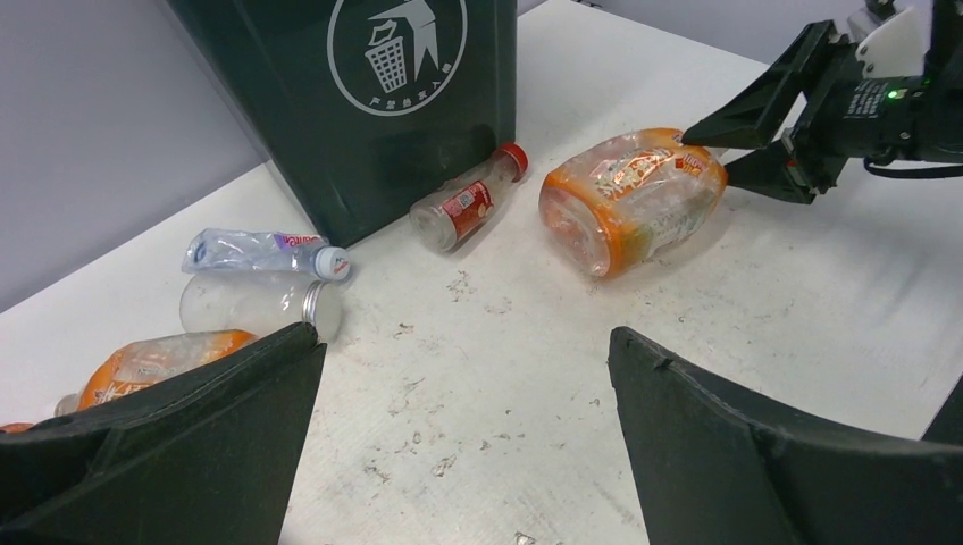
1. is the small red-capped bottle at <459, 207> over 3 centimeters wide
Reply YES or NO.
YES
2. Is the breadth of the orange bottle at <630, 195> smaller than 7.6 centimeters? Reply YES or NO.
NO
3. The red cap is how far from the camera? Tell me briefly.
The camera is 53.9 centimeters from the red cap.
